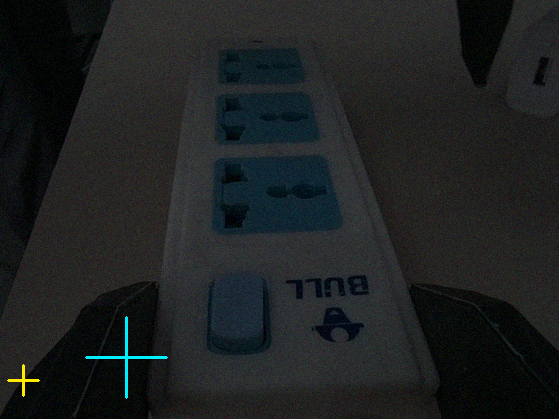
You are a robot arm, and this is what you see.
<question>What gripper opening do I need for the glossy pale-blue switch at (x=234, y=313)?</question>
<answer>0.5 inches</answer>
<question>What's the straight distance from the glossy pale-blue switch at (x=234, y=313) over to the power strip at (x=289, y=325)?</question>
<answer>0.4 inches</answer>
